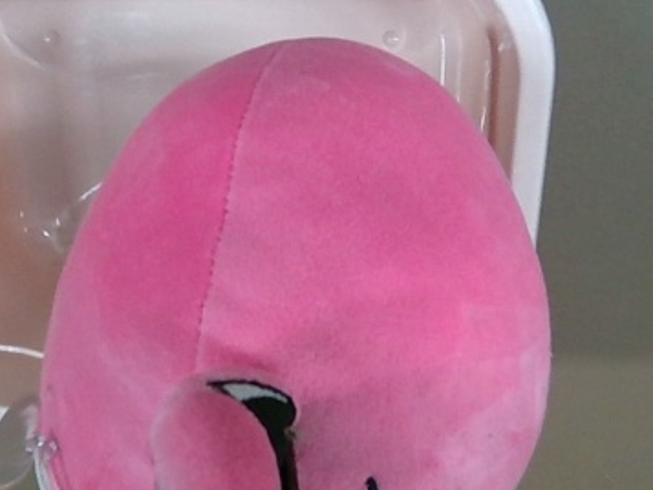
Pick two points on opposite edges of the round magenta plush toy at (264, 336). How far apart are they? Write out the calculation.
Real size ≈ 13.7 cm
Edge pixels: (43, 440), (521, 216)
Apparent size = √((521 − 43)² + (440 − 216)²) = 528 px
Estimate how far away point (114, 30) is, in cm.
42.5
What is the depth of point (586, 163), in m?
0.401
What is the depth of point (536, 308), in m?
0.190
